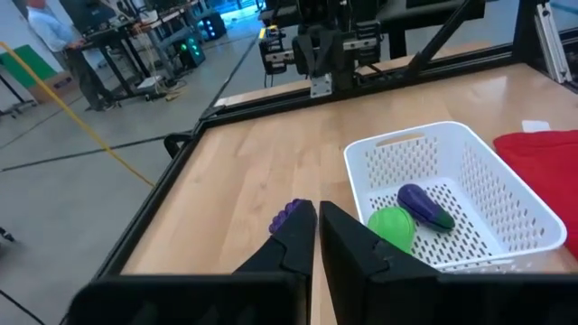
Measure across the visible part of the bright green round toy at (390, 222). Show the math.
Actual size ≈ 4.6 cm
Endpoints: (374, 212), (413, 236)
Size in pixels = sqrt((413 - 374)^2 + (236 - 212)^2) = 46 px
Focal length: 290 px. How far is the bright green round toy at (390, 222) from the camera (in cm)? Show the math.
Distance from the camera = focal length * actual size / size in pixels = 290 * 4.6 / 46 = 29.0 cm
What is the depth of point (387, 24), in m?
0.854
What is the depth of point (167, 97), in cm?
351.2
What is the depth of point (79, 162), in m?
2.829
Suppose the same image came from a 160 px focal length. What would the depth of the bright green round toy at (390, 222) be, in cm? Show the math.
Distance from the camera = focal length * actual size / size in pixels = 160 * 4.6 / 46 = 16.0 cm
